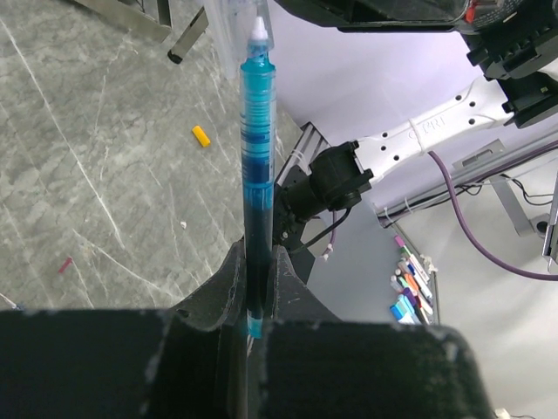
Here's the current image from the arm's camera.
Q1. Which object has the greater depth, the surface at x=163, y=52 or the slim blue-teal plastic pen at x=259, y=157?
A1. the surface at x=163, y=52

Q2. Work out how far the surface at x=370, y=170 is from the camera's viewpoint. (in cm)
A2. roughly 46.6 centimeters

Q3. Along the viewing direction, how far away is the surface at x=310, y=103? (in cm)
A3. roughly 76.8 centimeters

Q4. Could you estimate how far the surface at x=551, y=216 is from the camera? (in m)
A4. roughly 0.538 meters

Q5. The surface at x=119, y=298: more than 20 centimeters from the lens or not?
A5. yes

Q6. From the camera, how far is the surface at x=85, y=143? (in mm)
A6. roughly 359 millimeters

